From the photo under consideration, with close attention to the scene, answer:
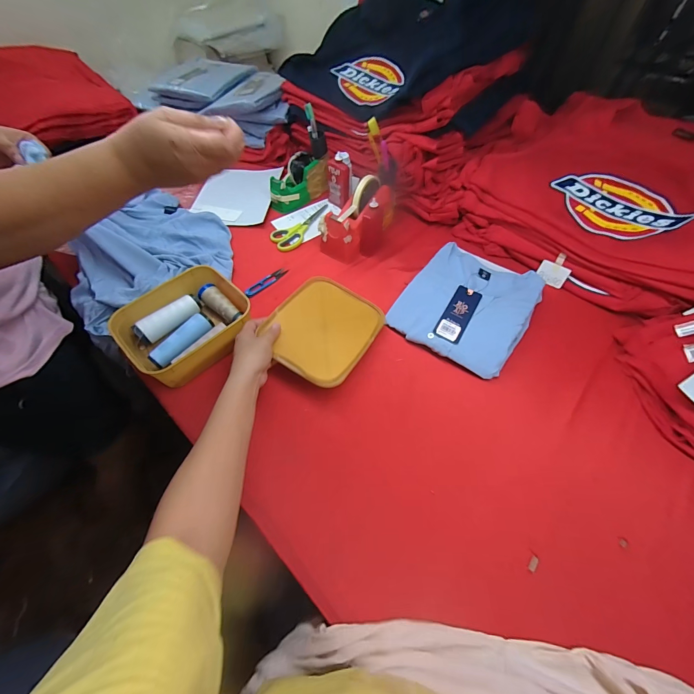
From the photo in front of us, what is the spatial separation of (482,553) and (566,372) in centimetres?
32.1

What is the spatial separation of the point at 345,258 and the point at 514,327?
0.36 meters

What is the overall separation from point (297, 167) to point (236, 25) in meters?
0.87

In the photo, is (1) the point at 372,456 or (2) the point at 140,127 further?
(1) the point at 372,456

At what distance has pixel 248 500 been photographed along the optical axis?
0.42 m

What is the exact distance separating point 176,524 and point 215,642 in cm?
9.9

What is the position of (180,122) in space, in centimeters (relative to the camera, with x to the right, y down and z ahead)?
(-18.2, -24.4, 34.9)

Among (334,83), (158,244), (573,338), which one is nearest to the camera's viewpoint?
(573,338)

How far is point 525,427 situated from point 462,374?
120mm

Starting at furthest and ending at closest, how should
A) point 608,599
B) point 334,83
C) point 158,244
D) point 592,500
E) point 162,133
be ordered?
point 334,83, point 158,244, point 592,500, point 608,599, point 162,133

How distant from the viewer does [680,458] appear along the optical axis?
45.3cm

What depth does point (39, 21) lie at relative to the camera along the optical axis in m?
0.96

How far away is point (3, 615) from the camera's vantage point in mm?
971

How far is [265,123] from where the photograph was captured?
2.922 ft

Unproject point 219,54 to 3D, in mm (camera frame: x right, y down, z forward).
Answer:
(-438, -1006, 1100)

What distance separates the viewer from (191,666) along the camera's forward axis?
19.8 centimetres

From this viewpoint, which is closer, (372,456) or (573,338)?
(372,456)

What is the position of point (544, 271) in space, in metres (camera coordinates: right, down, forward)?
(0.395, -0.151, 0.641)

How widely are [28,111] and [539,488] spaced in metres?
1.46

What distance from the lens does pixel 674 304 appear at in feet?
1.77

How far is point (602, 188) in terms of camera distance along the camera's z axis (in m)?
0.62

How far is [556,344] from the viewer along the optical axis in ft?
1.88
